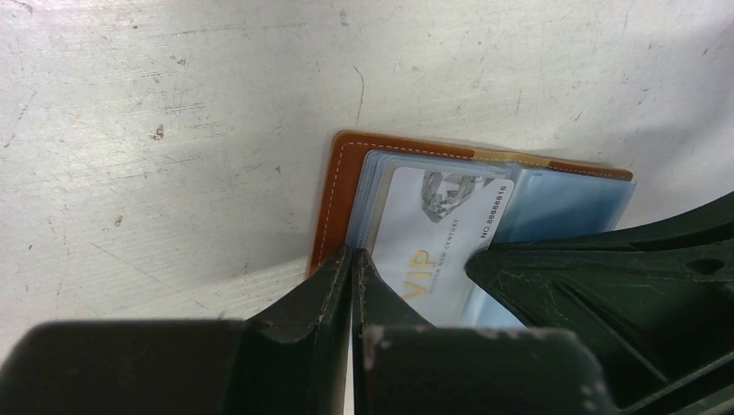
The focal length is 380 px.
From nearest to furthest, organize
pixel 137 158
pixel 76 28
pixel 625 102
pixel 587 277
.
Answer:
pixel 76 28
pixel 137 158
pixel 587 277
pixel 625 102

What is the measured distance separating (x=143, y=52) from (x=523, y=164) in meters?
0.146

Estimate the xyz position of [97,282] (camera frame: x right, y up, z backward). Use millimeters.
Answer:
(-95, -25, -131)

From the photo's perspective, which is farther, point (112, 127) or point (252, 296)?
point (252, 296)

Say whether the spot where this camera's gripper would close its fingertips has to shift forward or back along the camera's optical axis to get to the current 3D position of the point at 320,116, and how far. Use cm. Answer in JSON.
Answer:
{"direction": "back", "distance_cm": 2.2}

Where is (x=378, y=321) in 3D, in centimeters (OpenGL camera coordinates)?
(0.3, -2.3, -7.7)

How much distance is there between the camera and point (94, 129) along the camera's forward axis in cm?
10.7

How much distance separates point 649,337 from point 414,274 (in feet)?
0.302

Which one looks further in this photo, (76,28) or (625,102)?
(625,102)

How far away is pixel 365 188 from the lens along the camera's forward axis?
0.466 feet

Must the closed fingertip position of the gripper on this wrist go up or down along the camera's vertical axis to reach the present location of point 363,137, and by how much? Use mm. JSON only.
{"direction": "up", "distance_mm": 44}

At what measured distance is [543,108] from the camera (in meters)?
0.158

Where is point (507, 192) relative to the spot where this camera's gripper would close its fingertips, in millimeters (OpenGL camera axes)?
(65, 25, -7)

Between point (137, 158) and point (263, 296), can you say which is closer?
point (137, 158)

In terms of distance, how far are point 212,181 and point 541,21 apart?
5.20 inches

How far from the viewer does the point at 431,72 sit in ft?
0.437

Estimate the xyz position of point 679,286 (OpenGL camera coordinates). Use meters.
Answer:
(0.112, -0.026, -0.131)

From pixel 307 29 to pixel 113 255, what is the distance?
0.100 metres

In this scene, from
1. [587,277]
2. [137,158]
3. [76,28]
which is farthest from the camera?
[587,277]

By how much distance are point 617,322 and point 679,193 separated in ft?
0.440

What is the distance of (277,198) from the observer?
0.138 meters

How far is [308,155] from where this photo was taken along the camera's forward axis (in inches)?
5.26

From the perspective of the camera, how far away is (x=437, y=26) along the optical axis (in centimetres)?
12.5

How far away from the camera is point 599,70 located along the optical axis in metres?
0.158

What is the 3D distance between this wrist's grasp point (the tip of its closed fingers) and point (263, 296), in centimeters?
4.3

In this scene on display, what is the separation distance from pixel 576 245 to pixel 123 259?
0.573 ft

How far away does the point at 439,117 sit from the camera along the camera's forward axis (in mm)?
143
